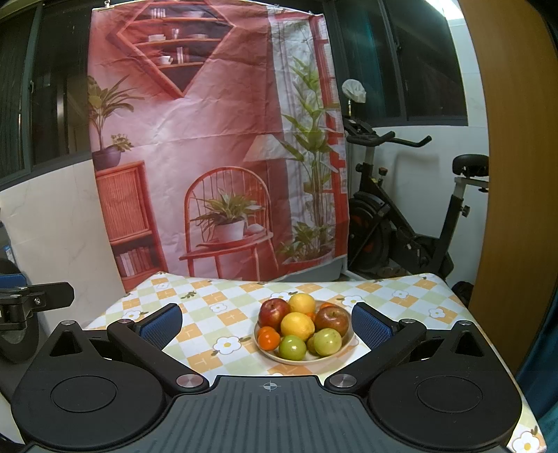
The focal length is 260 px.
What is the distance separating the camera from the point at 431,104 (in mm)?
1181

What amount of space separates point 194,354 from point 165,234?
2.213 feet

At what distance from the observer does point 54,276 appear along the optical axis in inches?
40.89

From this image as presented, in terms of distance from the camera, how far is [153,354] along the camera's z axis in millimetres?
67

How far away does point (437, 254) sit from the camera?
3.516ft

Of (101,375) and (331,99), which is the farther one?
(331,99)

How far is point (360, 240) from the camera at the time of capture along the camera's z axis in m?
1.508

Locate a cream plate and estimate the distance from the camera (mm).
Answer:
(340, 352), 389 mm

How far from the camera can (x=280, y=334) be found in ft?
1.579

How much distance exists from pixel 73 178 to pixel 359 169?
1566mm

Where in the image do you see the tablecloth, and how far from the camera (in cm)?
(209, 303), 63.8 cm

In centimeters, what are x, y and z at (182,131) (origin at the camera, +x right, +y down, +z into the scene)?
(-34.2, -45.7, 94.6)

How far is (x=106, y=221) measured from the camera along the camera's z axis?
34.71 inches

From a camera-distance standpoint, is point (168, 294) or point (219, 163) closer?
point (168, 294)

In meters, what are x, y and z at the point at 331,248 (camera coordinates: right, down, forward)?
(0.364, 0.024, 1.462)

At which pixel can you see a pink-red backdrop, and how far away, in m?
[216,139], 1.021 m

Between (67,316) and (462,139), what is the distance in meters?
2.366

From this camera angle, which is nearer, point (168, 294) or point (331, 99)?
point (168, 294)

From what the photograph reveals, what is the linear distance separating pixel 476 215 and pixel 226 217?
128.6cm

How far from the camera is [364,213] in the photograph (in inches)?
56.42
